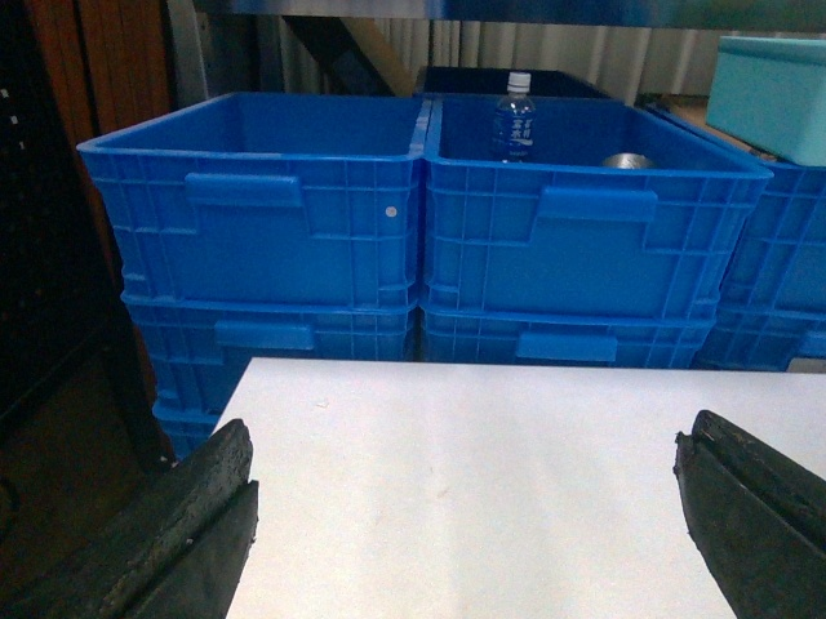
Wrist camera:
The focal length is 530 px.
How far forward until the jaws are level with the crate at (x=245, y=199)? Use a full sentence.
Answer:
Along the gripper's pointing direction, the crate at (x=245, y=199) lies ahead of the fingertips by 0.388 metres.
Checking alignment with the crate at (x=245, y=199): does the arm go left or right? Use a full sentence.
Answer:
To line up with the crate at (x=245, y=199), the gripper must shift left.
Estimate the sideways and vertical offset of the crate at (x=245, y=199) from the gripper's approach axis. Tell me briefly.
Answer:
You'd move 0.167 metres to the left and 0.075 metres down.
